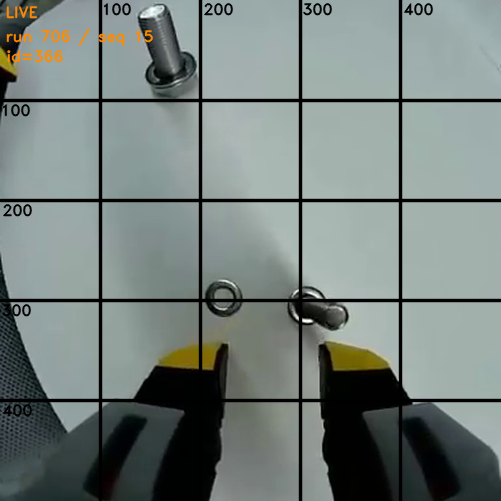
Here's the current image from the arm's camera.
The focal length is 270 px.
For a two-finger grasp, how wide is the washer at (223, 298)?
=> 21 mm.
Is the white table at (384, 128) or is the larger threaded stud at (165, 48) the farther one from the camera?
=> The white table.
